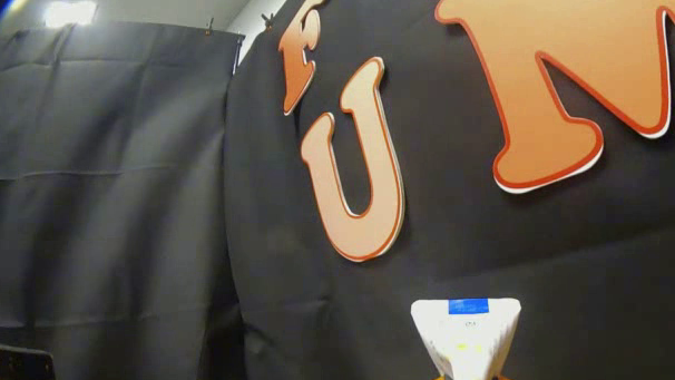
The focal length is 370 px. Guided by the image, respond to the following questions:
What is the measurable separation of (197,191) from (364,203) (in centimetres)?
51.4

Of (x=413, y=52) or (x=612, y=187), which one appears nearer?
(x=612, y=187)

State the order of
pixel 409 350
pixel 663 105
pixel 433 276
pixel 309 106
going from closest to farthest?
pixel 663 105 → pixel 433 276 → pixel 409 350 → pixel 309 106

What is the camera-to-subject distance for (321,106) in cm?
63.9

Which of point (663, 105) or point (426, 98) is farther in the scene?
point (426, 98)

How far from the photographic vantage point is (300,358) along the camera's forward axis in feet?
2.19

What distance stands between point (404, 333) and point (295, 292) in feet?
1.00

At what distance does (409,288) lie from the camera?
44.7cm

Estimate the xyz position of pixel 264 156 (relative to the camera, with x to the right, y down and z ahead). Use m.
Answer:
(-0.175, -0.089, 0.831)

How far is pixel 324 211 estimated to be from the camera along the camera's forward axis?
24.57 inches

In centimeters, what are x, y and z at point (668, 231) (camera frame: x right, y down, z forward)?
(25.2, 3.2, 18.7)

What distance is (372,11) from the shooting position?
0.53 meters

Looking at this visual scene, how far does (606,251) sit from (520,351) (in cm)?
16.3

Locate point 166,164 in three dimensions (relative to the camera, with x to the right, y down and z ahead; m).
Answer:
(-0.446, -0.081, 0.835)

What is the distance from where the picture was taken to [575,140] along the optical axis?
255 mm

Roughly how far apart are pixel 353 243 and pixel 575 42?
43.3 cm

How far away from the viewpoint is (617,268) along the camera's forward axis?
0.22 meters

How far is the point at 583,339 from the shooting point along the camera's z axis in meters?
0.25

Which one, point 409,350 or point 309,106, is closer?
point 409,350

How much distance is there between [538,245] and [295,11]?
0.85 m

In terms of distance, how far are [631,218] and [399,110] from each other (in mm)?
314

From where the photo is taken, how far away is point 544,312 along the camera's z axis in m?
0.28

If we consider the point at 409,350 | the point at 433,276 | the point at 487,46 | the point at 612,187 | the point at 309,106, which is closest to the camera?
the point at 612,187
